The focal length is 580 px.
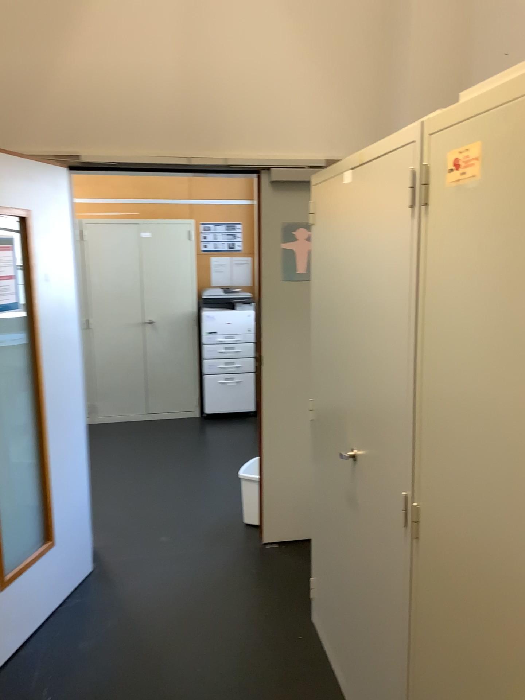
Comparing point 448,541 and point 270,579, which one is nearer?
point 448,541

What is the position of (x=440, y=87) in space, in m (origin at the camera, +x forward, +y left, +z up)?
(2.63, -0.81, 1.15)

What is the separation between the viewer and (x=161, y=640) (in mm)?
2422

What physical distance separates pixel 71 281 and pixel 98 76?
961mm

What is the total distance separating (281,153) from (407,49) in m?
0.73

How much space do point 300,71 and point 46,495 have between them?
7.67ft

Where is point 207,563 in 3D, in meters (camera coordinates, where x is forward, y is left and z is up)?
(3.00, 0.28, -1.14)

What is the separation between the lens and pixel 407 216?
4.52 feet

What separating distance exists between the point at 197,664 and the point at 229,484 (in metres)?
1.79

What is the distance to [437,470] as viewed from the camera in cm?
128

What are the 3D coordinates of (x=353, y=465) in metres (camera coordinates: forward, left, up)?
(1.88, -0.30, -0.40)

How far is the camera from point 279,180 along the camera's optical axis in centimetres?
292

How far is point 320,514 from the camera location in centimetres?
227

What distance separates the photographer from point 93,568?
2943 mm

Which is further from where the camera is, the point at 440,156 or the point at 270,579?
the point at 270,579

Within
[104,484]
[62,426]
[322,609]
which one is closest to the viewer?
[322,609]

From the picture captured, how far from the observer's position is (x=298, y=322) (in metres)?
3.06

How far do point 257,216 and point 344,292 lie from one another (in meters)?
1.24

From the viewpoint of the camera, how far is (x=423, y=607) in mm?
1378

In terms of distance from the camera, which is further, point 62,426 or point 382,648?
point 62,426

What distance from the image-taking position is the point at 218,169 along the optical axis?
2.85 metres

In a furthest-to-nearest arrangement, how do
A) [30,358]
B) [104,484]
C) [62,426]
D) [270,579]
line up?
[104,484] > [270,579] > [62,426] > [30,358]

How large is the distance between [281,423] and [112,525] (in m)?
1.20
